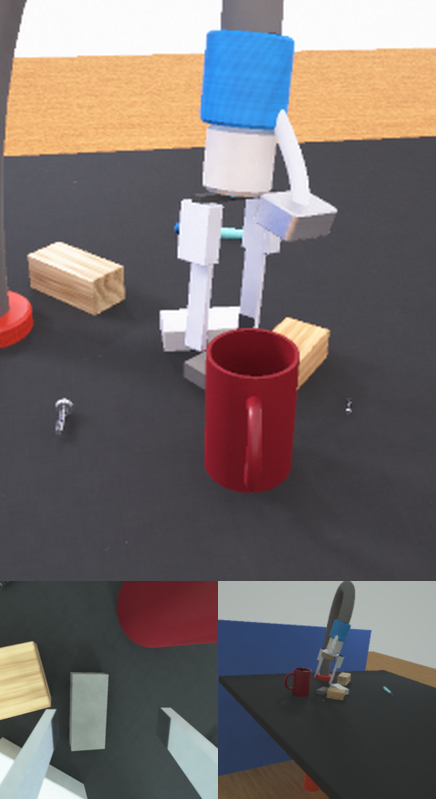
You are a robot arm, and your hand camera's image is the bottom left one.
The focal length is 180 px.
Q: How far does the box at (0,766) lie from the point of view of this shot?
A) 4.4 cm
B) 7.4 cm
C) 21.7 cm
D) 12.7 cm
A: D)
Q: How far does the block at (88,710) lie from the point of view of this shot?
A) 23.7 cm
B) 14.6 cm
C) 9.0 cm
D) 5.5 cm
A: B)
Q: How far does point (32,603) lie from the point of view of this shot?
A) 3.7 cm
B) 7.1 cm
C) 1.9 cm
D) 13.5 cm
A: D)
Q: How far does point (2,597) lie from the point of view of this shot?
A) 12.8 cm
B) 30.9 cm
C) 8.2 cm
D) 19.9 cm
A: A)
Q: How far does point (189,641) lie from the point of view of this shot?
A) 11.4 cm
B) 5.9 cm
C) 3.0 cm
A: A)
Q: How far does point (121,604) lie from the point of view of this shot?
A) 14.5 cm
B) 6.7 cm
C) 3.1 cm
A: A)
